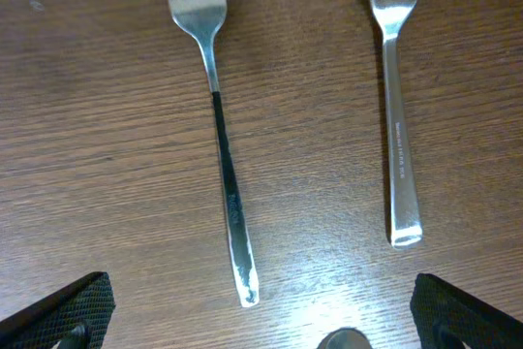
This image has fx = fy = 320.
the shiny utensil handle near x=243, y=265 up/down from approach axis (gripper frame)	51 mm down
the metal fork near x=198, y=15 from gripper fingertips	118 mm
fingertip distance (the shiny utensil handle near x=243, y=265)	87 mm
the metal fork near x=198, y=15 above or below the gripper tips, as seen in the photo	above
